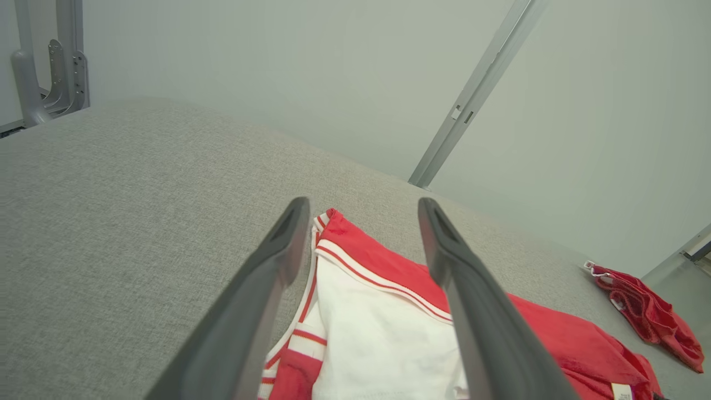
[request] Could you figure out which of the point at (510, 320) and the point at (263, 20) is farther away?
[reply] point at (263, 20)
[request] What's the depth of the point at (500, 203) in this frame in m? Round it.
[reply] 0.78
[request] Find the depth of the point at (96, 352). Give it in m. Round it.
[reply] 0.15
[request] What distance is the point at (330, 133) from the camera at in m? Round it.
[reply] 0.69
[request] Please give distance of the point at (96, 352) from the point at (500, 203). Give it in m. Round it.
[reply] 0.85
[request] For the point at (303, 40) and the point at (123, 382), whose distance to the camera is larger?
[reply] point at (303, 40)
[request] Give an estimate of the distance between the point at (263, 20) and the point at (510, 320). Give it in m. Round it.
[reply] 0.67
